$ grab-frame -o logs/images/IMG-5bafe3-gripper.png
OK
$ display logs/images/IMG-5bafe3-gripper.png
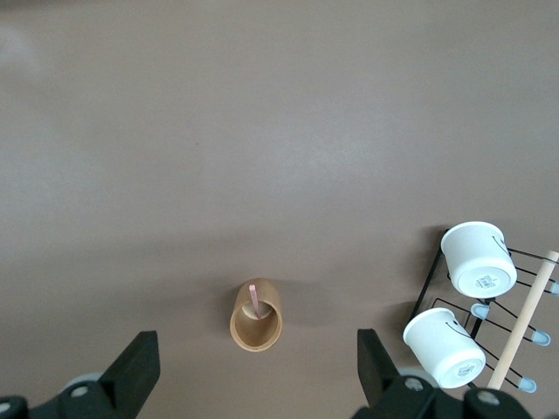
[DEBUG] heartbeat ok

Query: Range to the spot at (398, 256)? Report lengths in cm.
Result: The depth of the spot at (398, 256) is 64.3 cm.
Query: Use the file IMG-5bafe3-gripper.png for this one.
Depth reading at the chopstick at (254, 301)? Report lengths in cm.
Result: The chopstick at (254, 301) has a depth from the camera of 51.0 cm.
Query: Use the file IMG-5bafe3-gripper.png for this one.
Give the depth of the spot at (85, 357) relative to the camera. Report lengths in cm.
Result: The spot at (85, 357) sits 63.0 cm from the camera.
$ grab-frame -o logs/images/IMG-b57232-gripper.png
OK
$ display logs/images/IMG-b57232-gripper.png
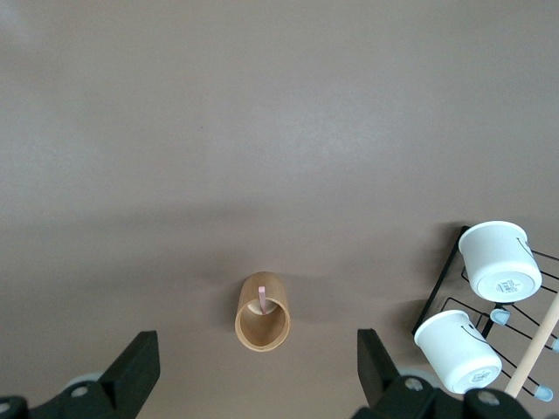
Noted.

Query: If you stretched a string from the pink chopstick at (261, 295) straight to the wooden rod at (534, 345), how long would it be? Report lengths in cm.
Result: The actual distance between the pink chopstick at (261, 295) and the wooden rod at (534, 345) is close to 38.2 cm.
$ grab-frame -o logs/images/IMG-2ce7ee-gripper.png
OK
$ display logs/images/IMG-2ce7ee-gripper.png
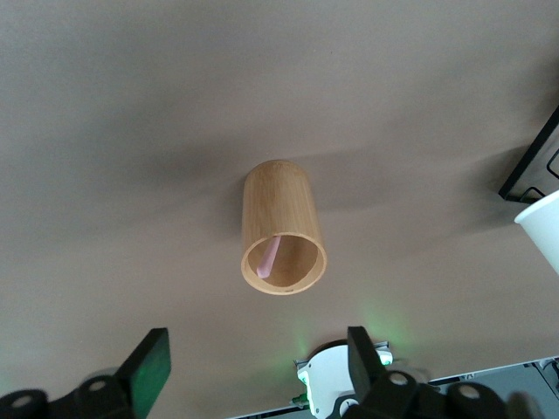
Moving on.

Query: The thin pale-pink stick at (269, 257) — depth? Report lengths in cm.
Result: The thin pale-pink stick at (269, 257) appears at a camera distance of 34.4 cm.
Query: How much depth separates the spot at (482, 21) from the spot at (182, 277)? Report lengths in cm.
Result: Relative to the camera, the spot at (182, 277) is deeper than the spot at (482, 21) by 18.7 cm.
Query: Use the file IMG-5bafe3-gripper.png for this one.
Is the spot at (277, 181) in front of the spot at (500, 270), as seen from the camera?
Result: no
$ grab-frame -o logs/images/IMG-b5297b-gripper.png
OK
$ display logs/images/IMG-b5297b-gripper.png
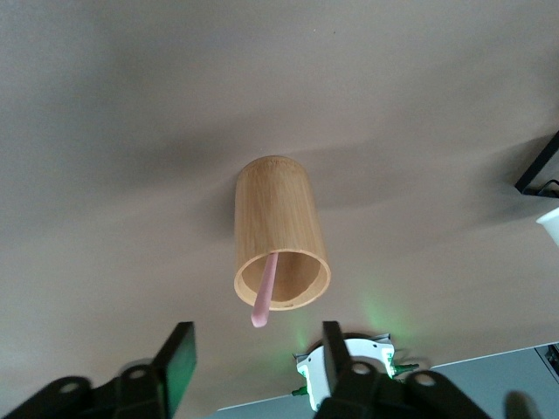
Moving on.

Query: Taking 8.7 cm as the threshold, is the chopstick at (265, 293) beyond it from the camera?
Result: yes
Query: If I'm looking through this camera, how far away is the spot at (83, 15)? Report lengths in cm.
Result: The spot at (83, 15) has a depth from the camera of 24.6 cm.
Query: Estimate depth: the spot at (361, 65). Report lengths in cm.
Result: The picture puts the spot at (361, 65) at a depth of 28.9 cm.
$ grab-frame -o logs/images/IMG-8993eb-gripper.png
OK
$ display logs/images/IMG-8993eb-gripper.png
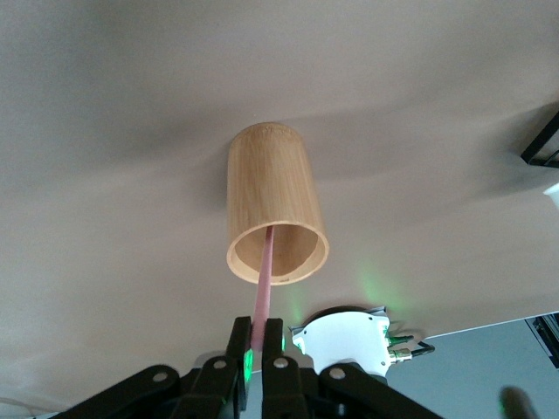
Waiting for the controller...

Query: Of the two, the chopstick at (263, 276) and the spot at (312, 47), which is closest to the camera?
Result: The nearer to the camera, of the chopstick at (263, 276) and the spot at (312, 47), is the chopstick at (263, 276).
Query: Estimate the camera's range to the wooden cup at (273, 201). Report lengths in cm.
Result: Seen from the camera, the wooden cup at (273, 201) lies at a depth of 24.6 cm.
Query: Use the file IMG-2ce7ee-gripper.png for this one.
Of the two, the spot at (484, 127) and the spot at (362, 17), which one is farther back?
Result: Of the two, the spot at (484, 127) and the spot at (362, 17), the farther is the spot at (484, 127).
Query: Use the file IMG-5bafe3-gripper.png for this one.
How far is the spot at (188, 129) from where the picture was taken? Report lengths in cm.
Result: The z-distance from the camera to the spot at (188, 129) is 60.8 cm.
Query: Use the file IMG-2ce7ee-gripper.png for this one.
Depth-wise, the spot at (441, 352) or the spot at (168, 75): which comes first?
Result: Of the spot at (168, 75) and the spot at (441, 352), the one nearer the lens is the spot at (168, 75).
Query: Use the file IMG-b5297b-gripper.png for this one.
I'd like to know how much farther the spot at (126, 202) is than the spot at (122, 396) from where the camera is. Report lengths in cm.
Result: The depth of the spot at (126, 202) exceeds that of the spot at (122, 396) by 26.7 cm.
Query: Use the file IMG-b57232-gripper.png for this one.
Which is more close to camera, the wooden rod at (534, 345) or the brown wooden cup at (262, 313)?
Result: Of the brown wooden cup at (262, 313) and the wooden rod at (534, 345), the one nearer the lens is the wooden rod.
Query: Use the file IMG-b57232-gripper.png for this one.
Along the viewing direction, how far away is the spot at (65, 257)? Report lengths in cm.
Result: The distance between the lens and the spot at (65, 257) is 58.4 cm.
